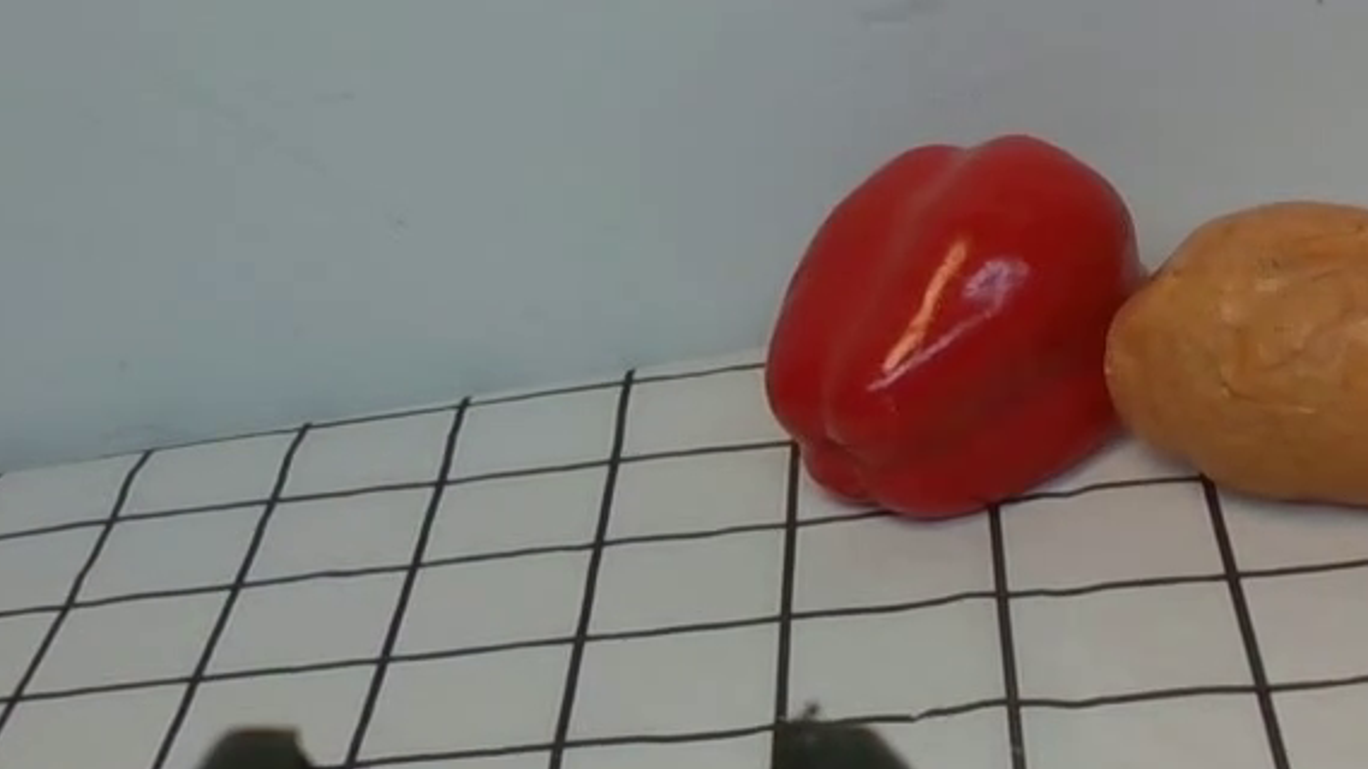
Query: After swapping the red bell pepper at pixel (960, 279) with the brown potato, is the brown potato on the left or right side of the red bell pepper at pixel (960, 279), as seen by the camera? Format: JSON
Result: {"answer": "left"}
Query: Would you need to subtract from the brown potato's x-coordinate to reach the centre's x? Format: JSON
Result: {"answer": "yes"}
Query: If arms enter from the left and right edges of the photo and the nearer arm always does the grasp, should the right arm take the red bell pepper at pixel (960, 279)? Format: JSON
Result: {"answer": "yes"}
